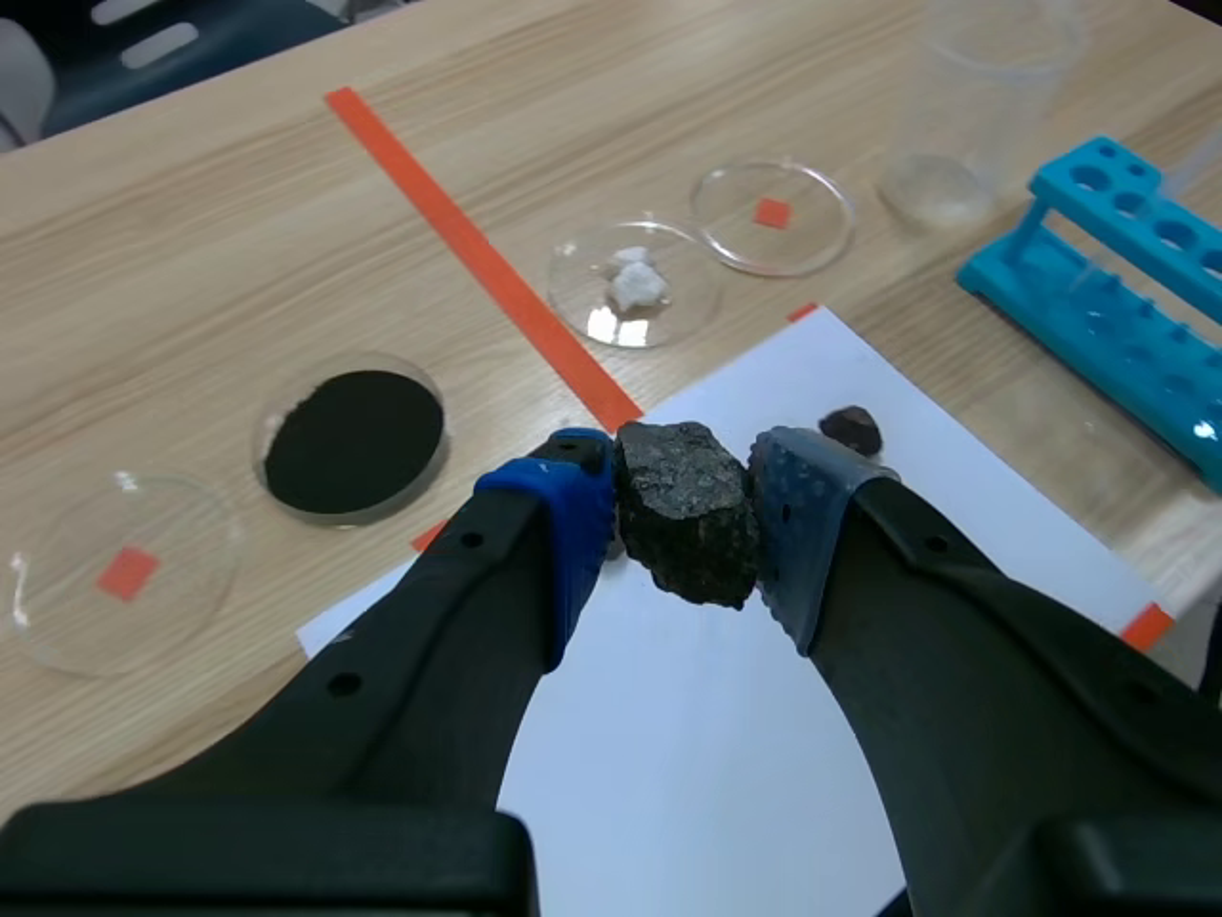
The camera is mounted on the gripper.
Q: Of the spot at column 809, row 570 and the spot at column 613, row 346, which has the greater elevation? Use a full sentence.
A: The one that's higher is the spot at column 809, row 570.
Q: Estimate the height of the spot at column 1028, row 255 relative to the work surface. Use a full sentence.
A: Relative to the work surface, the height of the spot at column 1028, row 255 is 0.6 in.
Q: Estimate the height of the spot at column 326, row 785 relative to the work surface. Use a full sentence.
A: The spot at column 326, row 785 is 8.8 in above the work surface.
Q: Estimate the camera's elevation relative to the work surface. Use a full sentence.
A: The camera is 11.6 in above the work surface.
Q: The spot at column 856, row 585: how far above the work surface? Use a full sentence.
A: Relative to the work surface, the height of the spot at column 856, row 585 is 7.4 in.
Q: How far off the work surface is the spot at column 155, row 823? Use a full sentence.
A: Measured up from the work surface, the spot at column 155, row 823 is at 9.3 in.
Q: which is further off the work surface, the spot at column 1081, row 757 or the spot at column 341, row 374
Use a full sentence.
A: Of the spot at column 1081, row 757 and the spot at column 341, row 374, the spot at column 1081, row 757 is higher.
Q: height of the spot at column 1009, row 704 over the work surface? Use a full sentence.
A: The spot at column 1009, row 704 is 8.3 in above the work surface.
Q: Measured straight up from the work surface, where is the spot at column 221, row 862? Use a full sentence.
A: The spot at column 221, row 862 is 9.4 in above the work surface.
